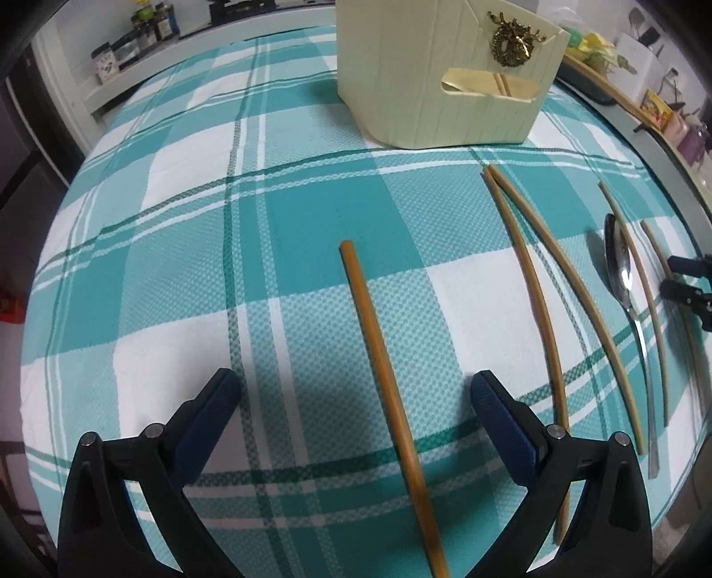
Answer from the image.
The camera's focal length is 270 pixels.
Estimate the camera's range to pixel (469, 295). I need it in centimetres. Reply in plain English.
The z-distance from the camera to pixel (469, 295) is 12.4 centimetres.
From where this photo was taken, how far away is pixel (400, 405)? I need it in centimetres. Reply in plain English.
The distance from the camera to pixel (400, 405) is 10.3 centimetres.
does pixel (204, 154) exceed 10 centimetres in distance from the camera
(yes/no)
Yes.
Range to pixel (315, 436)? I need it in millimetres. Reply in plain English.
Relative to the camera, pixel (315, 436) sits at a depth of 99 millimetres.
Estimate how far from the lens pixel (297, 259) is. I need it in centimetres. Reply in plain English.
The estimated depth of pixel (297, 259) from the camera is 13.2 centimetres.
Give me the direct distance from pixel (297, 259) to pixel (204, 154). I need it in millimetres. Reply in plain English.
The vector from pixel (297, 259) to pixel (204, 154) has a length of 135 millimetres.
